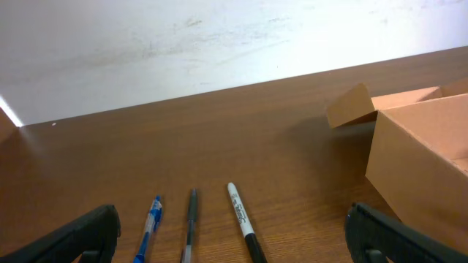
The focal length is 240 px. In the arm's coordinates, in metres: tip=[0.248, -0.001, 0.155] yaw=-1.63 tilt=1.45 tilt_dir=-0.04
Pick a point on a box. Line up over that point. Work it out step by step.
Box: at (417, 172)
Spot straight below the gripper: below the image
Gap right in the image ≈ 0.159 m
Gap up in the image ≈ 0.103 m
Image right, in the arm's axes = (cos(yaw), sin(yaw)) = (cos(-1.63), sin(-1.63)) = (-0.059, -0.998)
Image up, in the arm's axes = (-sin(yaw), cos(yaw)) = (0.998, -0.059)
Move = gap right * image right + gap up * image up = 0.159 * (-0.059, -0.998) + 0.103 * (0.998, -0.059) = (0.093, -0.165) m
Target = tip + move = (0.248, -0.001) + (0.093, -0.165) = (0.341, -0.166) m
Distance to move = sqrt(0.093^2 + (-0.165)^2) = 0.189 m
Lined up already (within 0.02 m)? 0.189 >= 0.02, so no
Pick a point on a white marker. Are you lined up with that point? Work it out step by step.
White marker: at (257, 249)
Spot straight below the gripper: below the image
Gap right in the image ≈ 0.001 m
Gap up in the image ≈ 0.078 m
Image right, in the arm's axes = (cos(yaw), sin(yaw)) = (cos(-1.63), sin(-1.63)) = (-0.059, -0.998)
Image up, in the arm's axes = (-sin(yaw), cos(yaw)) = (0.998, -0.059)
Move = gap right * image right + gap up * image up = 0.001 * (-0.059, -0.998) + 0.078 * (0.998, -0.059) = (0.078, -0.006) m
Target = tip + move = (0.248, -0.001) + (0.078, -0.006) = (0.326, -0.007) m
Distance to move = sqrt(0.078^2 + (-0.006)^2) = 0.078 m
Lined up (within 0.02 m)? 0.078 >= 0.02, so no
